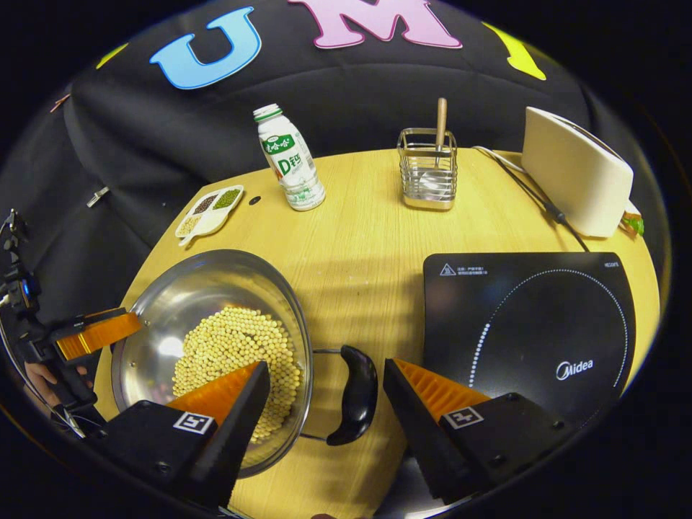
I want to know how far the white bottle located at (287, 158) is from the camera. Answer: It's about 29.1 cm away.
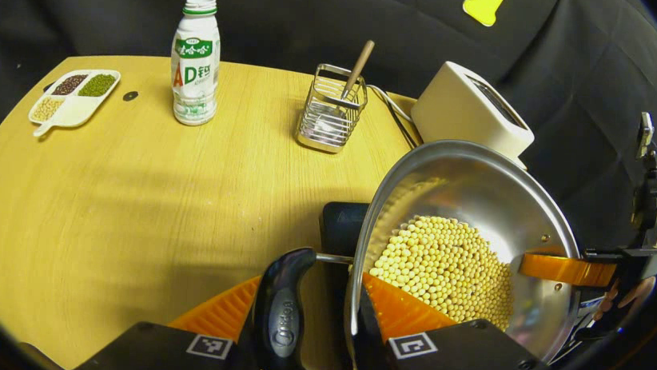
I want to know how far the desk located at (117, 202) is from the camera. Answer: It's about 22.0 cm away.
